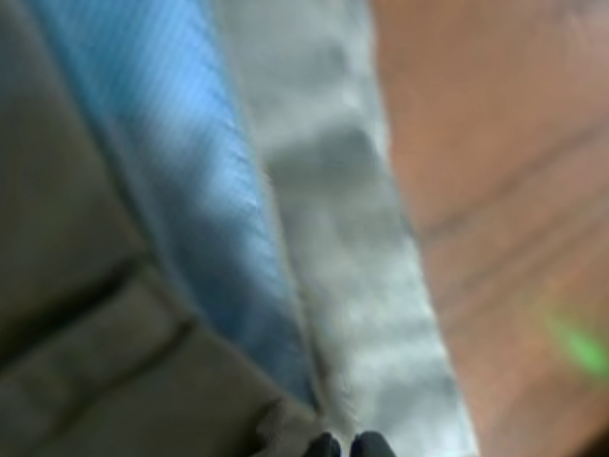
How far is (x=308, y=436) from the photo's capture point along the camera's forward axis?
0.099 m

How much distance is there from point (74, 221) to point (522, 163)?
86 mm

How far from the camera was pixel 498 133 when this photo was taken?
111mm

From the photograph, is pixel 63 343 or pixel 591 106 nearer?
pixel 63 343

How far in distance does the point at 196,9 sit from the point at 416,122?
0.144 ft

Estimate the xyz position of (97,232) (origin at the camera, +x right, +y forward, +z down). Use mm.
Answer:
(-26, 77, 1)

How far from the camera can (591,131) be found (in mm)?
123

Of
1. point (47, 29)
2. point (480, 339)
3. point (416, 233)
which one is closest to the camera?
point (47, 29)

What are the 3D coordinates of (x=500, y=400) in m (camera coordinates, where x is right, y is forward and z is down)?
(0.053, 0.152, 0.047)

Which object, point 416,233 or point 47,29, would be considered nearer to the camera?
point 47,29

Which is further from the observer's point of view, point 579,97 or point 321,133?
point 579,97

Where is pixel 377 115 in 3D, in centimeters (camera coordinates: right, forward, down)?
(1.2, 9.5, -1.8)

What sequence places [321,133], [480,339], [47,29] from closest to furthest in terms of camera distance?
[47,29], [321,133], [480,339]

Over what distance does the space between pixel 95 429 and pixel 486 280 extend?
85mm

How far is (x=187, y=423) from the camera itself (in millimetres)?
90

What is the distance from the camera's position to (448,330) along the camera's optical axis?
0.129 metres

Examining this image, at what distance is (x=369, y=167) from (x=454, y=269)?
0.126ft

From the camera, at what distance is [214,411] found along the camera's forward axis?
0.299 ft

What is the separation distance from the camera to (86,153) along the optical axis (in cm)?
7.3

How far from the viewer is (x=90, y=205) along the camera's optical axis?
2.95 inches

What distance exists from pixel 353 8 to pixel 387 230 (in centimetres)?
3.7

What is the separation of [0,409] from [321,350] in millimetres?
50

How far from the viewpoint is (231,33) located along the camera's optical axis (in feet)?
0.250
